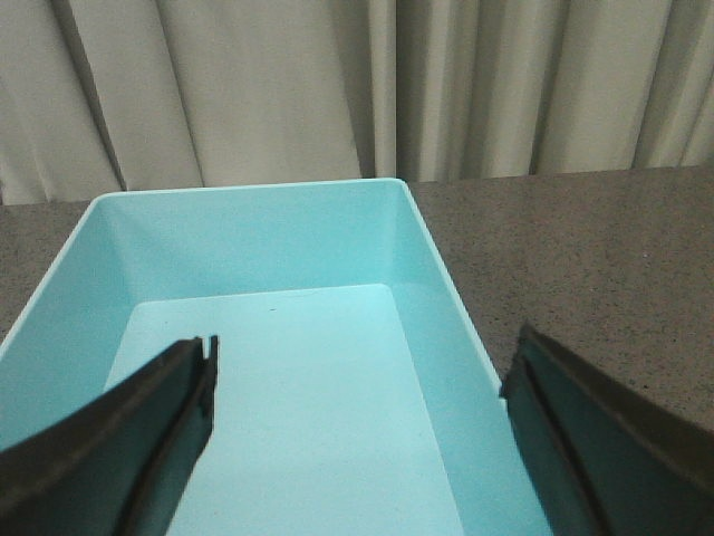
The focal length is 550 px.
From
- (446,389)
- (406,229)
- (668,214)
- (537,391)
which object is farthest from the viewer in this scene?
(668,214)

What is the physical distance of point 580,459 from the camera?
0.085m

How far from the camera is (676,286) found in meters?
0.490

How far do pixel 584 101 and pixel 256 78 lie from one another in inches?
15.44

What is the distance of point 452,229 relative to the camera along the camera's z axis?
580mm

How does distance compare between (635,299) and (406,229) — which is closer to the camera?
(406,229)

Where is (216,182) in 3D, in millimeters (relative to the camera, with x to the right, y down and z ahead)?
(-169, -73, 659)

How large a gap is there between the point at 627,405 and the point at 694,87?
71.8 centimetres

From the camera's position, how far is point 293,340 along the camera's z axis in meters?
0.427

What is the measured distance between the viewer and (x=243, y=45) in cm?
57.5

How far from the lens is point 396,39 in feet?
2.033

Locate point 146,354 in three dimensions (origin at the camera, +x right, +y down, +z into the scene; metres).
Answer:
(-0.159, 0.084, 0.414)

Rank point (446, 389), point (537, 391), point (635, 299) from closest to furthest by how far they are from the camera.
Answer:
1. point (537, 391)
2. point (446, 389)
3. point (635, 299)

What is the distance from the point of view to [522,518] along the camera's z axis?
0.220 meters

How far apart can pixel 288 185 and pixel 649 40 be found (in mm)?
467

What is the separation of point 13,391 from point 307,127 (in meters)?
0.422

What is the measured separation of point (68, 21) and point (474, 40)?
430 millimetres

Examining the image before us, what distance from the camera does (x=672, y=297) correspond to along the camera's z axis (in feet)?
1.558

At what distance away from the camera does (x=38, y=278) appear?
0.504m

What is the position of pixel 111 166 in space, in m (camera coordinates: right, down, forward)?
(-0.279, -0.086, 0.623)

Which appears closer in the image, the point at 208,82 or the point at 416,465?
the point at 416,465

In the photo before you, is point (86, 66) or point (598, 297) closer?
point (598, 297)

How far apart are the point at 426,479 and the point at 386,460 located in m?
0.026
